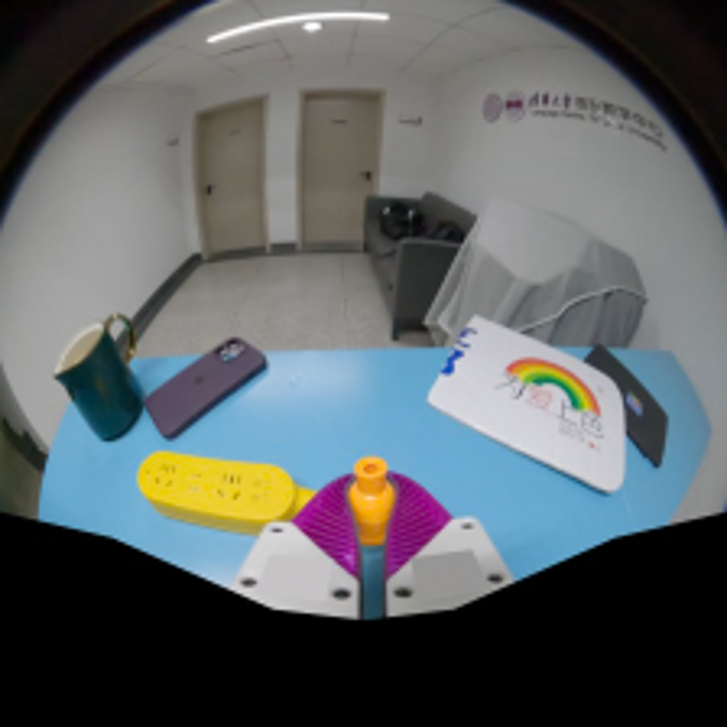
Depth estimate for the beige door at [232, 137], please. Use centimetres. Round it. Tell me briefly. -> Roughly 216 centimeters.
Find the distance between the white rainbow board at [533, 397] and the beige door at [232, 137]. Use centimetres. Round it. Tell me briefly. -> Around 365 centimeters.
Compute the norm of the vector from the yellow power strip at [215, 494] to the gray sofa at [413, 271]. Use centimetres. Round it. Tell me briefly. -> Just about 155 centimeters.
